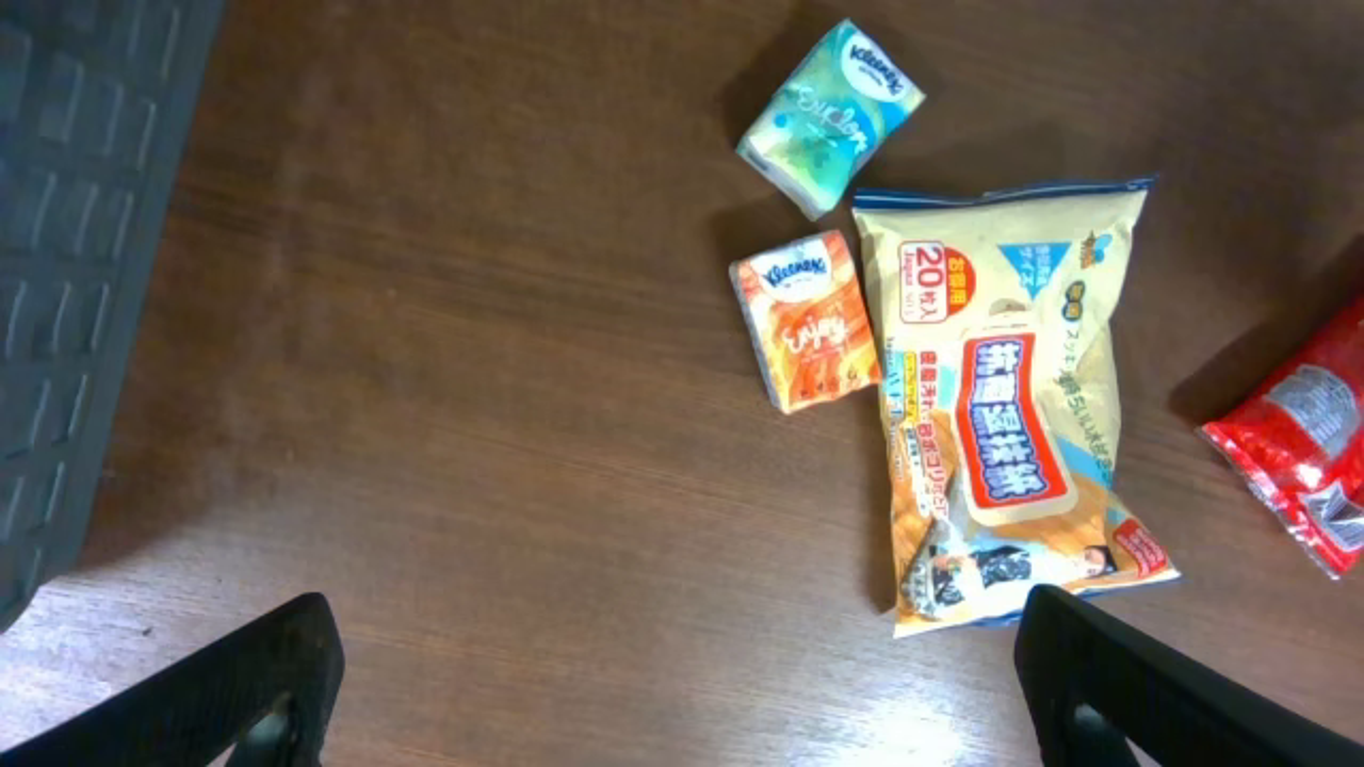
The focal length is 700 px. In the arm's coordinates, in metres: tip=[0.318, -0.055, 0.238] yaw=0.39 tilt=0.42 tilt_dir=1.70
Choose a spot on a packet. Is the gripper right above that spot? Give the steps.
Packet: at (996, 269)
Where the gripper would land: (626, 424)
Offset right in the image ≈ 0.169 m
Offset up in the image ≈ 0.077 m
Image right, in the arm's axes = (cos(yaw), sin(yaw)) = (cos(0.39), sin(0.39)) = (0.925, 0.380)
Image up, in the arm's axes = (-sin(yaw), cos(yaw)) = (-0.380, 0.925)
Move = offset right × image right + offset up × image up = 0.169 × (0.925, 0.380) + 0.077 × (-0.380, 0.925) = (0.127, 0.135) m
Goal = tip + move = (0.318, -0.055) + (0.127, 0.135) = (0.445, 0.080) m
Distance to move = √(0.127² + 0.135²) = 0.185 m
Lined up (within 0.02 m)? 0.185 ≥ 0.02, so no
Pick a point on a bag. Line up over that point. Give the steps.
Bag: at (1286, 437)
Where the gripper would land: (626, 424)
Offset right in the image ≈ 0.334 m
Offset up in the image ≈ -0.003 m
Image right, in the arm's axes = (cos(yaw), sin(yaw)) = (cos(0.39), sin(0.39)) = (0.925, 0.380)
Image up, in the arm's axes = (-sin(yaw), cos(yaw)) = (-0.380, 0.925)
Move = offset right × image right + offset up × image up = 0.334 × (0.925, 0.380) + (-0.003) × (-0.380, 0.925) = (0.310, 0.124) m
Goal = tip + move = (0.318, -0.055) + (0.310, 0.124) = (0.628, 0.069) m
Distance to move = √(0.310² + 0.124²) = 0.334 m
Already lined up (within 0.02 m)? 0.334 ≥ 0.02, so no
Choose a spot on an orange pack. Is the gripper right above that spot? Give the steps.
Orange pack: at (798, 288)
Where the gripper would land: (626, 424)
Offset right in the image ≈ 0.075 m
Offset up in the image ≈ 0.066 m
Image right, in the arm's axes = (cos(yaw), sin(yaw)) = (cos(0.39), sin(0.39)) = (0.925, 0.380)
Image up, in the arm's axes = (-sin(yaw), cos(yaw)) = (-0.380, 0.925)
Move = offset right × image right + offset up × image up = 0.075 × (0.925, 0.380) + 0.066 × (-0.380, 0.925) = (0.044, 0.090) m
Goal = tip + move = (0.318, -0.055) + (0.044, 0.090) = (0.362, 0.035) m
Distance to move = √(0.044² + 0.090²) = 0.100 m
Lined up (within 0.02 m)? 0.100 ≥ 0.02, so no
